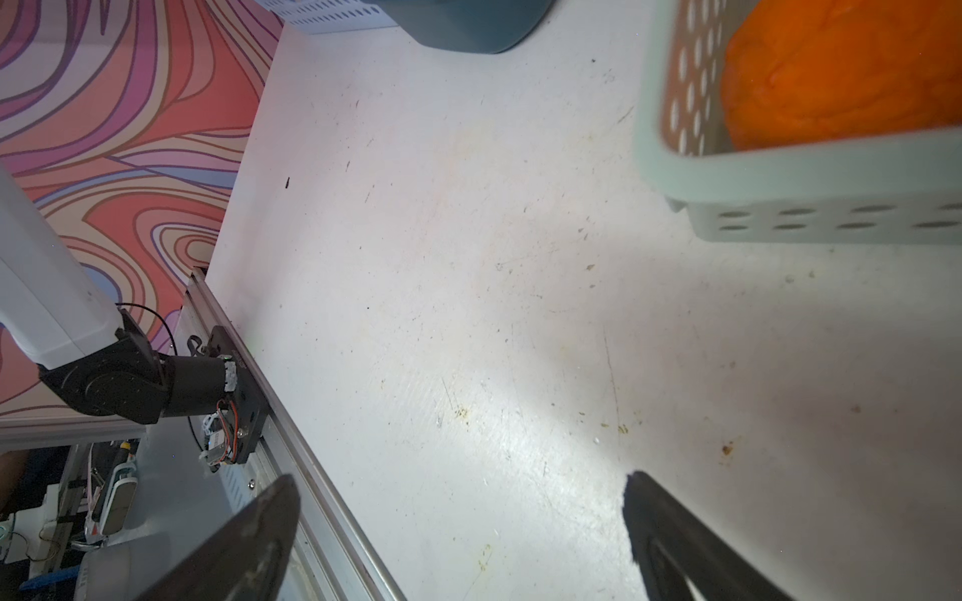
Does reaching the mint perforated basket at x=733, y=203 mean moving the hand left or right? Answer: right
Determine if the end effector, advanced 40 centimeters along its pointing direction, would still be short of the dark teal bin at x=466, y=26. (Y/N) Answer: N
What is the forward (approach-axis) distance from the jaw tips to the mint perforated basket at x=733, y=203? Answer: 1.7 centimeters
